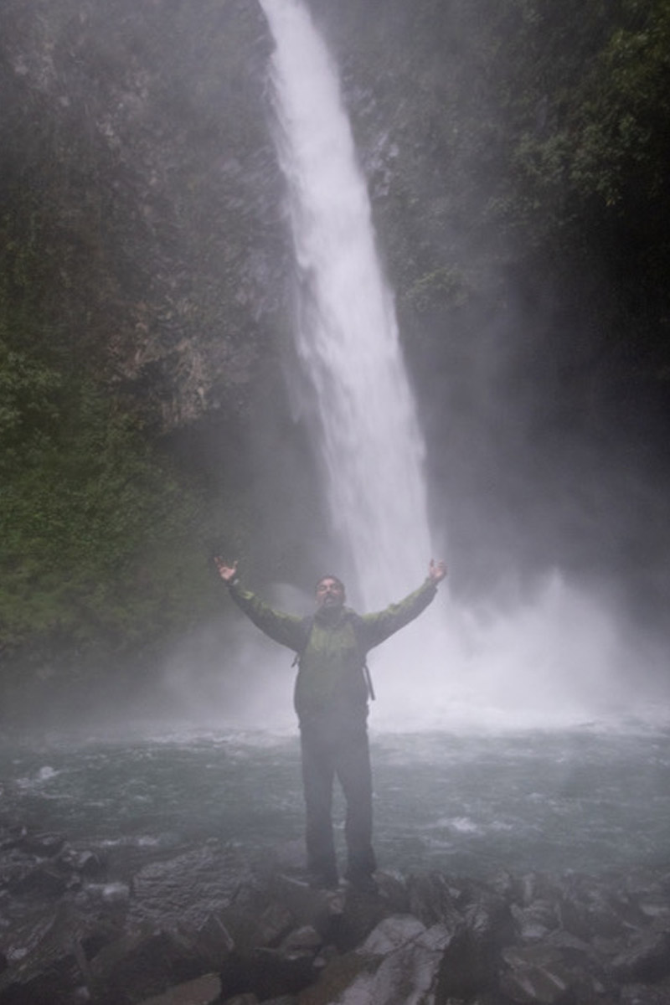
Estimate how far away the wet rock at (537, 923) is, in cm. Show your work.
Edge pixels: (516, 925), (556, 915)
Real size ≈ 29.3 cm
Size in the image = √((556 - 516)² + (925 - 915)²) = 41 px
Focal length ≈ 780 px
Distance = focal length × real size / size in the image = 780 × 29.3 / 41 = 557.4 cm
